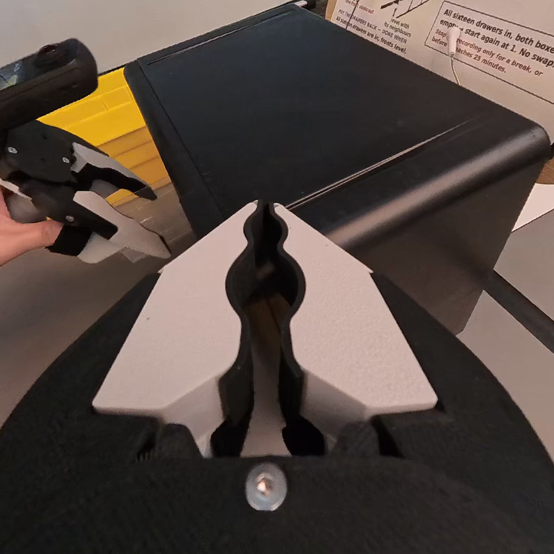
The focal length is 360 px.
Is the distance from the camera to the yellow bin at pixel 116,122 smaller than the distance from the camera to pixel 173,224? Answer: nope
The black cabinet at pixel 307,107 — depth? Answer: Roughly 0.195 m.
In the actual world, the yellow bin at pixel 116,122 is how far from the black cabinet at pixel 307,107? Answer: Close to 0.523 m.
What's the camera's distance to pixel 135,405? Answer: Close to 0.068 m.
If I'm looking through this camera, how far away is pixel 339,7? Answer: Looks like 0.364 m.
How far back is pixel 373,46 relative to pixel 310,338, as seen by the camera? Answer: 0.142 m, approximately.
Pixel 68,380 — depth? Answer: Its depth is about 0.071 m.
